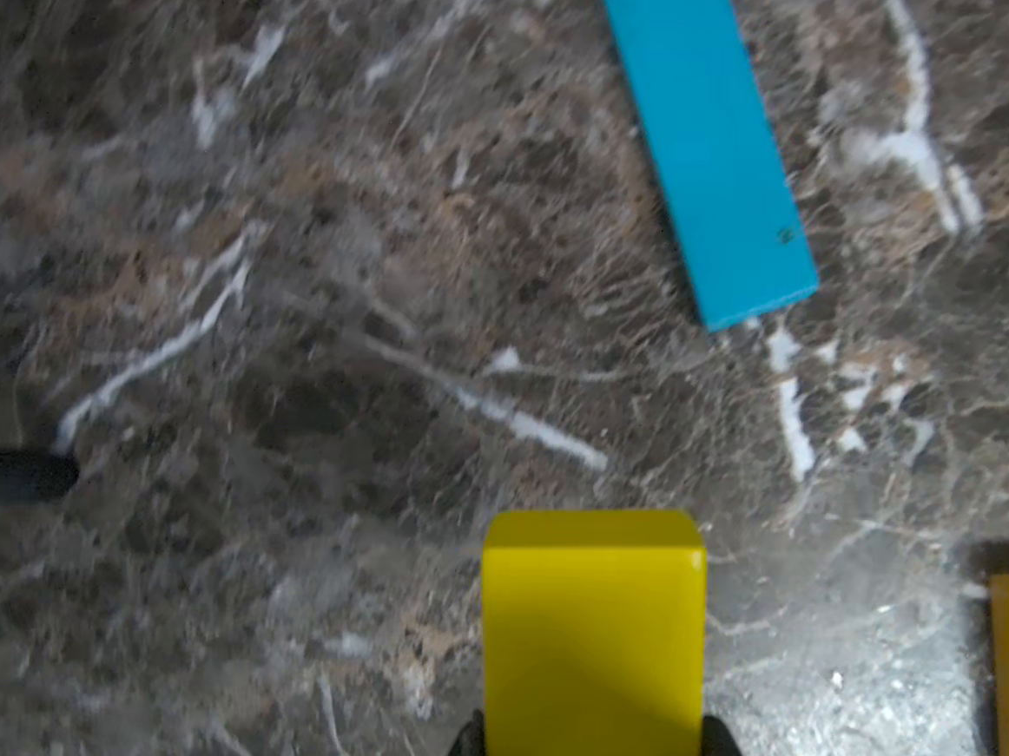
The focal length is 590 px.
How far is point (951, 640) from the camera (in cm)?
15.4
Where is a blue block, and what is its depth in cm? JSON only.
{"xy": [712, 145], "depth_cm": 14.8}
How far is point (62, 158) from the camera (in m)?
0.204
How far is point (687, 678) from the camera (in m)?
0.077
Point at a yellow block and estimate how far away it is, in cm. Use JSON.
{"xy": [590, 579], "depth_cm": 7.6}
